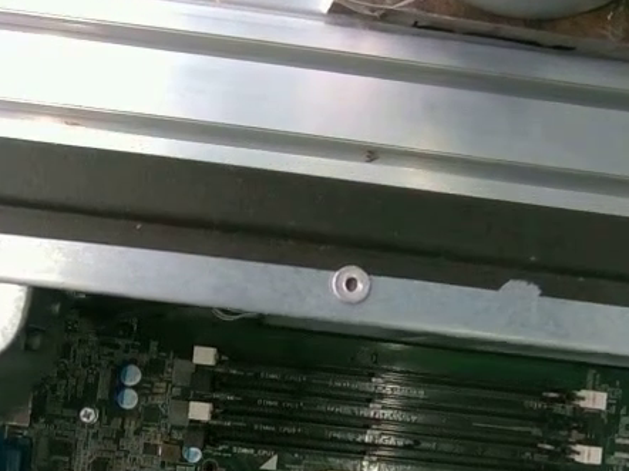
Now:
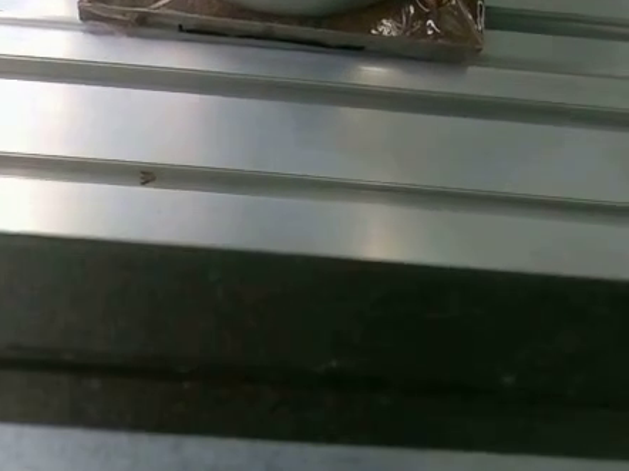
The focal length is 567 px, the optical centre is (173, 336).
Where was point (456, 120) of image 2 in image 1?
out of view
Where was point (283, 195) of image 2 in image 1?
[493, 178]
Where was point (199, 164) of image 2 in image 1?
[424, 147]
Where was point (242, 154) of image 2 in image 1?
[461, 140]
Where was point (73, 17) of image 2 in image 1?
[320, 9]
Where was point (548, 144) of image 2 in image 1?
out of view
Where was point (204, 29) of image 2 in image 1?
[435, 25]
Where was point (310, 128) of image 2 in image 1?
[520, 120]
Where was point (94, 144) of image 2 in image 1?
[336, 125]
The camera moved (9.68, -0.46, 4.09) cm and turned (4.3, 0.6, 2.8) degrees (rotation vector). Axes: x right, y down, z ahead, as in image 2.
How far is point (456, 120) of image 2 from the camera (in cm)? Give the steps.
Match in image 1: out of view, so can't triangulate
Depth by eye ≈ 22.5 cm
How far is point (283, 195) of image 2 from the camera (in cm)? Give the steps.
Match in image 1: (493, 178)
Lens distortion: small
With the camera's turn undone = (493, 178) rotated by (-4.3, -0.6, -2.8) degrees = (472, 209)
Shift in x = 472 - 283 = 189 px
Pixels from centre = 472 - 173 = 299 px
Depth = (focal length × move right - pixels from centre × move ahead) / shift = (567 × 9.68 - 299 × 4.09) / 189 = (5488.56 - 1222.91) / 189 = 4265.65 / 189 = 22.6 cm
